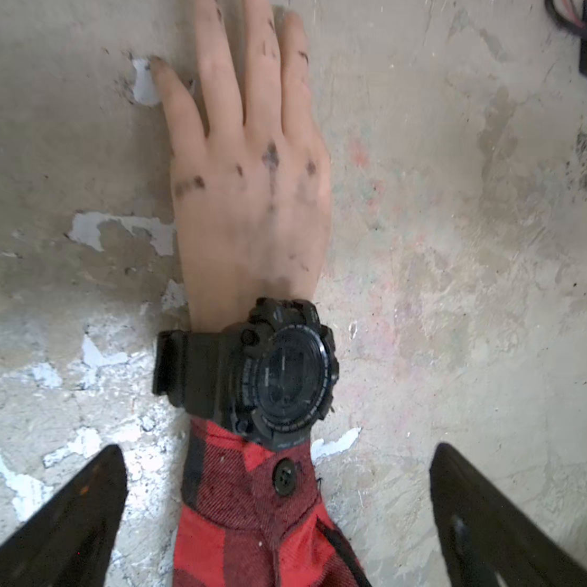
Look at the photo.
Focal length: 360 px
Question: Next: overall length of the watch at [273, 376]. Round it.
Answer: 8 cm

